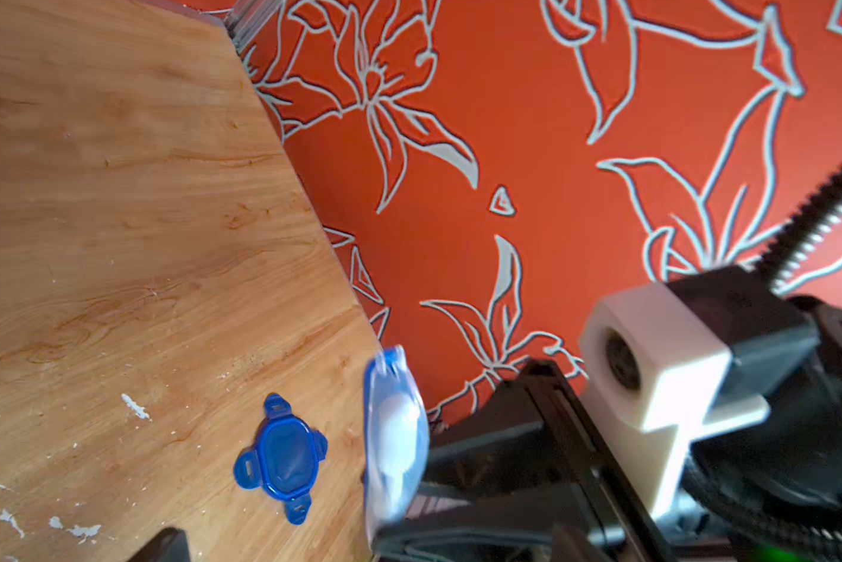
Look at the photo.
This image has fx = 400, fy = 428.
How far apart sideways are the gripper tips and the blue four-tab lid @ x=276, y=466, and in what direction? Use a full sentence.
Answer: The lateral shift required before the jaws line up with the blue four-tab lid @ x=276, y=466 is 0.098 meters left.
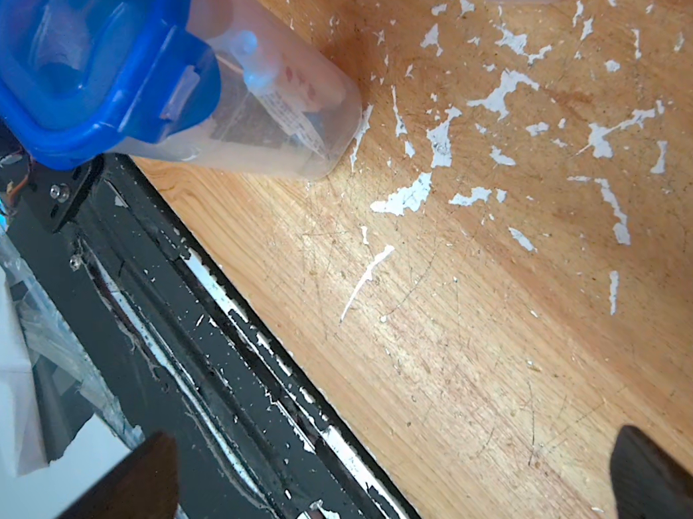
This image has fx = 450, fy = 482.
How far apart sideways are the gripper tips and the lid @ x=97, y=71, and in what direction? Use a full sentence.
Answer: The lateral shift required before the jaws line up with the lid @ x=97, y=71 is 0.089 meters left.
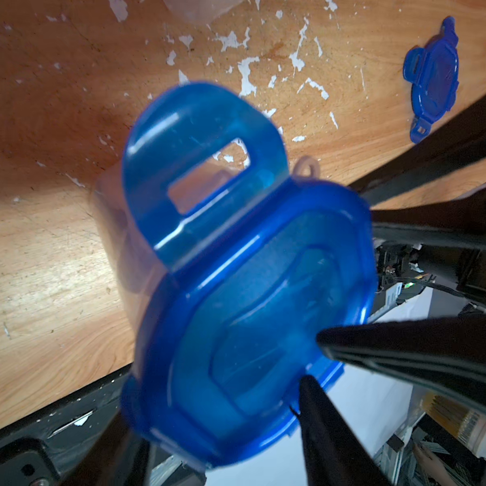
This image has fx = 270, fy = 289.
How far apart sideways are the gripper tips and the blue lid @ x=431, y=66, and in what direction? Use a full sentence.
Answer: The lateral shift required before the jaws line up with the blue lid @ x=431, y=66 is 0.229 meters right.
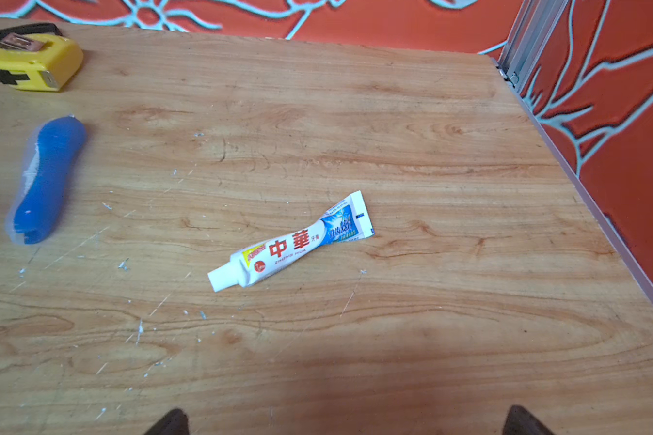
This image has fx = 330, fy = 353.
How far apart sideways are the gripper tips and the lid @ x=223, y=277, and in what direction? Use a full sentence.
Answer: The lateral shift required before the jaws line up with the lid @ x=223, y=277 is 0.069 meters left.
